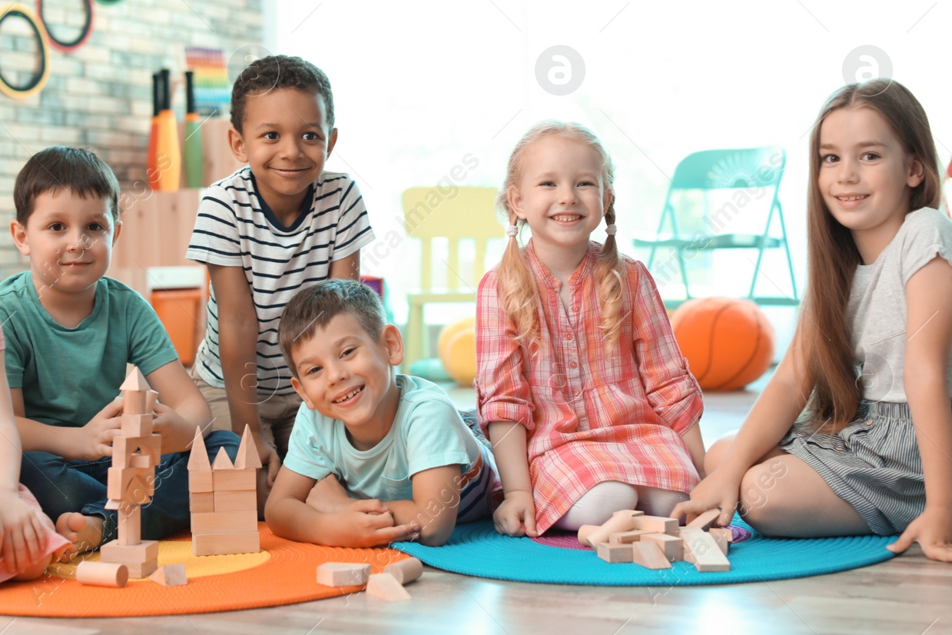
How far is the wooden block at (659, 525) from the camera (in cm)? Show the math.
Edge pixels: (633, 521), (679, 527)
Real span ≈ 6.7 cm
Span in the image = √((679 − 633)² + (527 − 521)²) = 46 px
Focal length ≈ 1110 px
Distance from the camera = focal length × real span / span in the image = 1110 × 6.7 / 46 = 161.7 cm
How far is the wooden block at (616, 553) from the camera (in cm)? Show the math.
Edge pixels: (596, 552), (633, 552)
Real span ≈ 5.2 cm
Span in the image = 633 − 596 = 37 px
Distance from the camera = focal length × real span / span in the image = 1110 × 5.2 / 37 = 156.0 cm
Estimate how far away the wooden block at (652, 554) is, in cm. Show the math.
Edge pixels: (633, 562), (670, 562)
Real span ≈ 5.1 cm
Span in the image = 670 − 633 = 37 px
Distance from the camera = focal length × real span / span in the image = 1110 × 5.1 / 37 = 153.0 cm
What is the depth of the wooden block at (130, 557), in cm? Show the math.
Edge pixels: (100, 558), (157, 559)
Real span ≈ 7.9 cm
Span in the image = √((157 − 100)² + (559 − 558)²) = 57 px
Distance from the camera = focal length × real span / span in the image = 1110 × 7.9 / 57 = 153.8 cm
